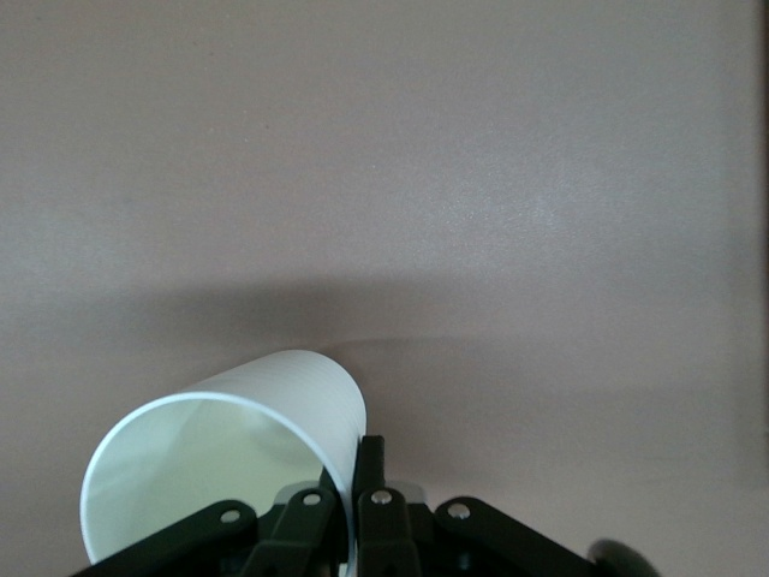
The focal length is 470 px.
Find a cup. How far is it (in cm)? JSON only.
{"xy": [257, 429], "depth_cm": 20.7}
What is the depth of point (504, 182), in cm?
21.1
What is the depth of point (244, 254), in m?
0.217
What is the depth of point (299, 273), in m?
0.217
